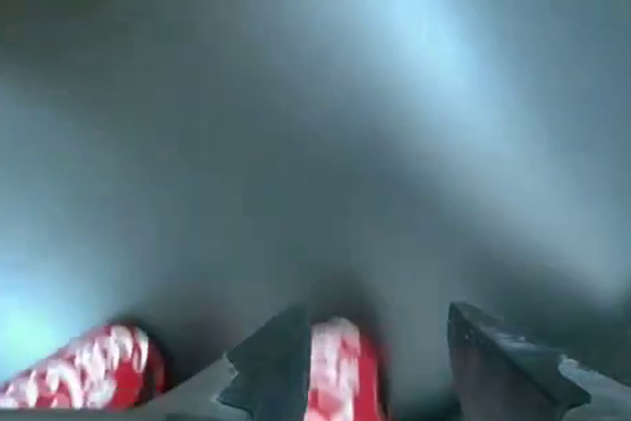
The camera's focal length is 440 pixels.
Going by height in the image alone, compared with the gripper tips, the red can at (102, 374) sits lower.
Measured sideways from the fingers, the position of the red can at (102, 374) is 5.3 inches left.
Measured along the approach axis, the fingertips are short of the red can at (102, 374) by 3.8 inches.
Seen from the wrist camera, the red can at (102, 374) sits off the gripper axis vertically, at 3.5 inches down.
